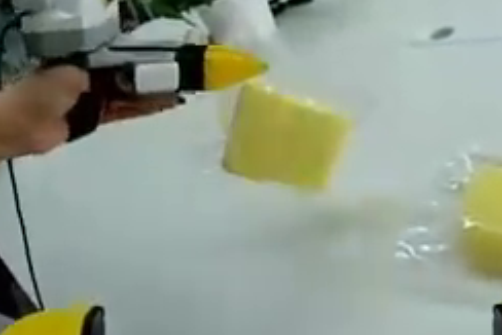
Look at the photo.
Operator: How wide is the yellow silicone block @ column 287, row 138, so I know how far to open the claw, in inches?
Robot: 3.5 in
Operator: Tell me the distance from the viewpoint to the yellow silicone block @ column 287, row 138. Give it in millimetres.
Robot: 338 mm
